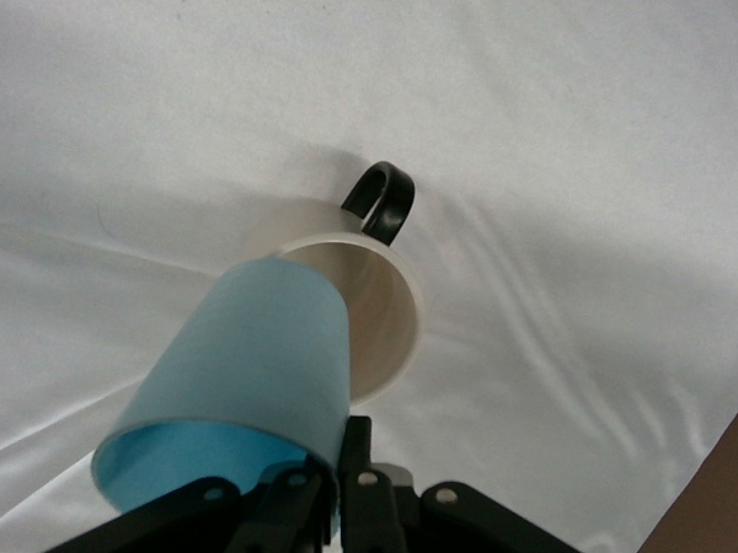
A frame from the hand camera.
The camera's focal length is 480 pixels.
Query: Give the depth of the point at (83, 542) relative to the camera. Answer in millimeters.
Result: around 94 mm
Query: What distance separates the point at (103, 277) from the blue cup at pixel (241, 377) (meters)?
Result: around 0.195 m
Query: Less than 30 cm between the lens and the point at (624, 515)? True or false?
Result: false
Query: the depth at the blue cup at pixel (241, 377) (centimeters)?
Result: around 12.6 cm
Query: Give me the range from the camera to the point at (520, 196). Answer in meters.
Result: around 0.310 m
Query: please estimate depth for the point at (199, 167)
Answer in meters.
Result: around 0.266 m
